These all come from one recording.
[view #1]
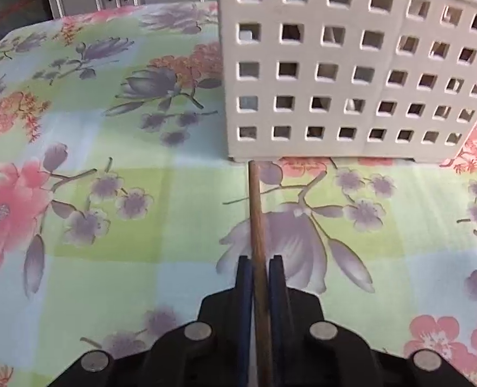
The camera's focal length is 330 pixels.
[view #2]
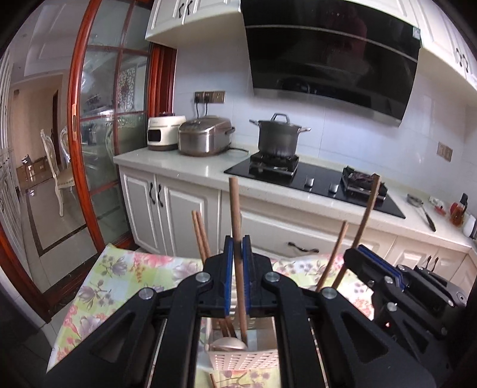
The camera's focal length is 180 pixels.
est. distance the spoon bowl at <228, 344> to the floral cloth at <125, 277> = 0.331 m
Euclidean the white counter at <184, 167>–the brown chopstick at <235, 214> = 0.741 m
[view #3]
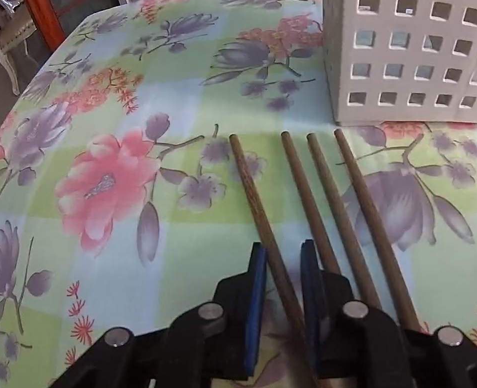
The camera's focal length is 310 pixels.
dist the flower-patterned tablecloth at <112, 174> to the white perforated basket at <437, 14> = 0.195 m
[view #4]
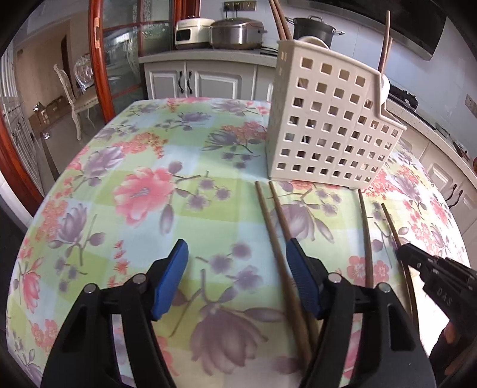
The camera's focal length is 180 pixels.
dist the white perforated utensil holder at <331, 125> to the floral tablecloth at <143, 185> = 0.208 m
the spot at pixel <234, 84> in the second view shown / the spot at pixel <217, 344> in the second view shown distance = 1.308 m
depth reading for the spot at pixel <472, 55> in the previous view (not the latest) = 0.107 m
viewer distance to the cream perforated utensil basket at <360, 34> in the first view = 0.118 m
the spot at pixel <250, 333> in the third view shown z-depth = 0.074 m
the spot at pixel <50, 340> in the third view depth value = 0.129 m
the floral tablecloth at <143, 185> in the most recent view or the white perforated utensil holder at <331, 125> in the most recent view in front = The white perforated utensil holder
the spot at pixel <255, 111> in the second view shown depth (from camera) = 1.107 m
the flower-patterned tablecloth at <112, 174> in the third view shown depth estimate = 0.180 m
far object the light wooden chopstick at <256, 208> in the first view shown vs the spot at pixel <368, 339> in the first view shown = The light wooden chopstick at <256, 208> in the first view shown
